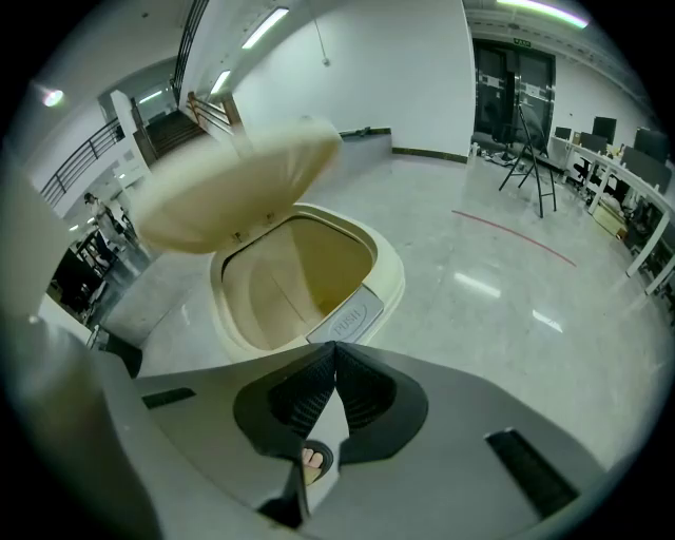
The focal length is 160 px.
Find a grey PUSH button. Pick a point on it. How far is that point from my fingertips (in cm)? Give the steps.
Where the fingertips would meet: at (327, 343), depth ~ 10.7 cm
Grey PUSH button: at (357, 313), depth ~ 13.1 cm
Forward = object depth - fingertip depth = 13.1 - 10.7 = 2.4 cm
Right of the fingertips ~ 2.3 cm
Down from the fingertips ~ -1.4 cm
Distance = sqrt(forward**2 + right**2 + down**2) = sqrt(2.4**2 + 2.3**2 + (-1.4)**2) = 3.6 cm
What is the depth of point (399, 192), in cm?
107.0
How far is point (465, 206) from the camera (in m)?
0.833
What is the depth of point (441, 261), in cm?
60.0
